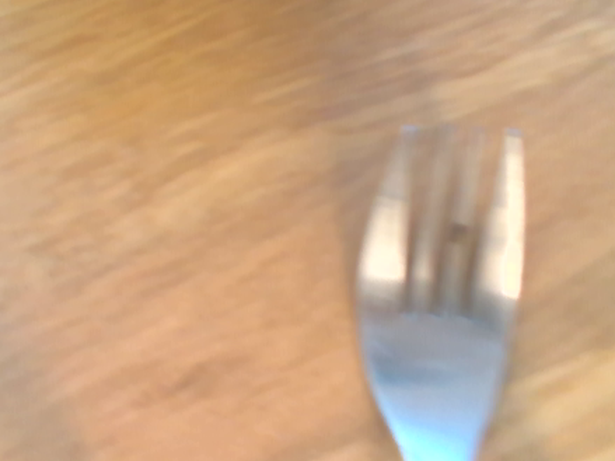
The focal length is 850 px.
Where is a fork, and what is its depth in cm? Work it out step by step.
Location: (434, 308)
Edges: (361, 336), (507, 347)
Size in pixels = sqrt((507 - 361)^2 + (347 - 336)^2) = 146 px
Real size ≈ 3.4 cm
Distance = focal length * real size / size in pixels = 850 * 3.4 / 146 = 19.8 cm
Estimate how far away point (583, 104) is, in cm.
20.5
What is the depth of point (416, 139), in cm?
20.3
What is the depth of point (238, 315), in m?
0.198
